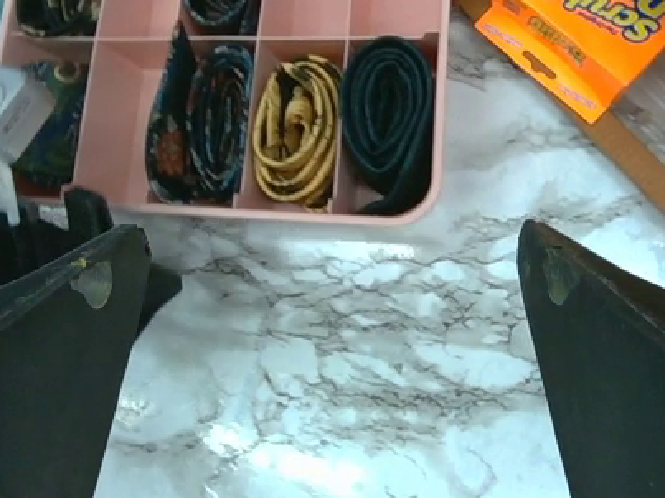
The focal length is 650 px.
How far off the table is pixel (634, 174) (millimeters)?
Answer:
22mm
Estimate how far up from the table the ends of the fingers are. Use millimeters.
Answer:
301mm
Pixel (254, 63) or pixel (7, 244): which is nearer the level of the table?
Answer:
pixel (254, 63)
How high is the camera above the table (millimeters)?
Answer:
447mm
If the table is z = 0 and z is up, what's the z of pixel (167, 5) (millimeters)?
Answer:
19mm
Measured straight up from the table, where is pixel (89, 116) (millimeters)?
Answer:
62mm
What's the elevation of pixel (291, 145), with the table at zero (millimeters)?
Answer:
61mm
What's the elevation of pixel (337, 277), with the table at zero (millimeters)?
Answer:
0mm
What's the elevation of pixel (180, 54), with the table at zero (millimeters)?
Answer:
77mm
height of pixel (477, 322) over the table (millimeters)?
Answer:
0mm
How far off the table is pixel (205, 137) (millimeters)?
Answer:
64mm
